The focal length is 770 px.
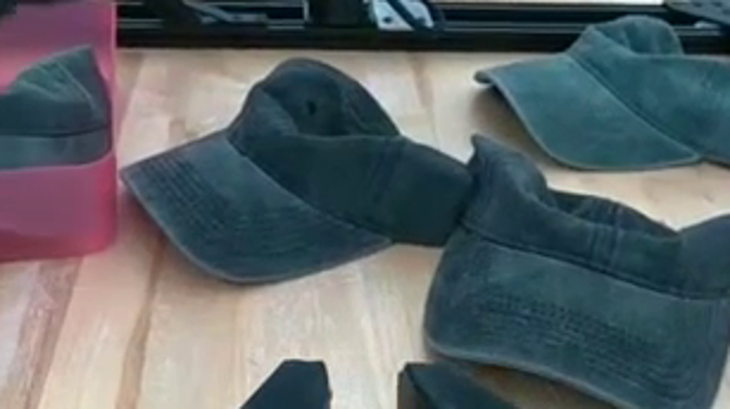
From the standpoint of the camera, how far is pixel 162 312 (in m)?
0.41

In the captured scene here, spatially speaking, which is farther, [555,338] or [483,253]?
[483,253]

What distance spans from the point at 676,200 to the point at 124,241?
36.8 cm

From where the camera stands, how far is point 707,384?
380mm

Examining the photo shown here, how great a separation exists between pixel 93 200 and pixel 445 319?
0.20 metres

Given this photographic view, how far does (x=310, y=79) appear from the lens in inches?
20.21

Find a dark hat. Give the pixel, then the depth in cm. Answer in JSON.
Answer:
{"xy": [29, 105], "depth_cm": 45.3}

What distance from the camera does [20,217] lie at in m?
0.41

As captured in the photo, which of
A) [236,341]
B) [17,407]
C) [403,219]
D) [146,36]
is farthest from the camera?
[146,36]

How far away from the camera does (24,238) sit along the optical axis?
1.376 feet

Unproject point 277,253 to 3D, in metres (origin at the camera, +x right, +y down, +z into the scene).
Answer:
(-0.052, 0.029, 0.443)

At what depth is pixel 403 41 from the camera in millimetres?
712

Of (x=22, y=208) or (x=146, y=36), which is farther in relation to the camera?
(x=146, y=36)

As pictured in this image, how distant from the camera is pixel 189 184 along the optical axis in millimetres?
451

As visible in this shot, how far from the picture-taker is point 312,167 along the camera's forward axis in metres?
0.46

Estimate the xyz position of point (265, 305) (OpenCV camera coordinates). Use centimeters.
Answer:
(-5.7, 5.7, 42.4)

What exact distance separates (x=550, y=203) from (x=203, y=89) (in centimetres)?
31.6

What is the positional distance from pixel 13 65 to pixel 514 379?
0.45 m
